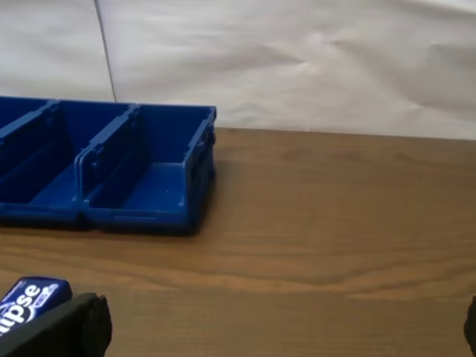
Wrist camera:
the blue packet side relative to gripper (left/right):
left
the tray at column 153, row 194 lateral position vs fingertips:
left 17 centimeters
the tray forward separation from fingertips along the gripper's pointing direction:
27 centimeters
